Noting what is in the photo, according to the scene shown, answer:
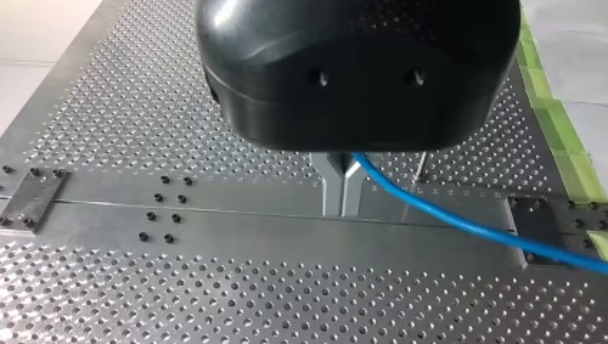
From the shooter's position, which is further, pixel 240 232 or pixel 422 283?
pixel 240 232

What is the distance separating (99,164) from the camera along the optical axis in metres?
0.593

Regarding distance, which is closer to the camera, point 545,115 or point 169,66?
point 545,115

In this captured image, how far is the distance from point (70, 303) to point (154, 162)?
20.8 centimetres

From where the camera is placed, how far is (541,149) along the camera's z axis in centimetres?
62.8

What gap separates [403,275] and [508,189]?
20.3 cm

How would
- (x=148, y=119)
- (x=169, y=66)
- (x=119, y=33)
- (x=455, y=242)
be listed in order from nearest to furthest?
(x=455, y=242) → (x=148, y=119) → (x=169, y=66) → (x=119, y=33)

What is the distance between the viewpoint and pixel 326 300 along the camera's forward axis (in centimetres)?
47.1

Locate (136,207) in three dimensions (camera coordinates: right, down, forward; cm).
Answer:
(-21.5, 2.7, 54.7)

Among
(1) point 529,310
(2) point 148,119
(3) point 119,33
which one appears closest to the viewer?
(1) point 529,310

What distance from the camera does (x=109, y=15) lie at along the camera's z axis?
84.1 cm

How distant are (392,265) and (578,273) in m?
0.213

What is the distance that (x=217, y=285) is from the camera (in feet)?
1.586

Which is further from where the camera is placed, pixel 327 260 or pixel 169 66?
pixel 169 66

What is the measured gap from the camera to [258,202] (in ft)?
1.824

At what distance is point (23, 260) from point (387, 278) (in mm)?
413

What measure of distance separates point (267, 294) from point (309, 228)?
98 mm

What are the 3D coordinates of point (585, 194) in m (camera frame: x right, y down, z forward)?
(0.365, 0.011, 0.577)

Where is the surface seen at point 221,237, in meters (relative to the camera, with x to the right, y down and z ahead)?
(-0.105, 0.062, 0.521)

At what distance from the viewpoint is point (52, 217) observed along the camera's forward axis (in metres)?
0.534

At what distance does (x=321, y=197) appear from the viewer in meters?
0.564

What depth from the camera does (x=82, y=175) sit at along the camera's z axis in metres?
0.579

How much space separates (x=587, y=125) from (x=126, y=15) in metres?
0.829
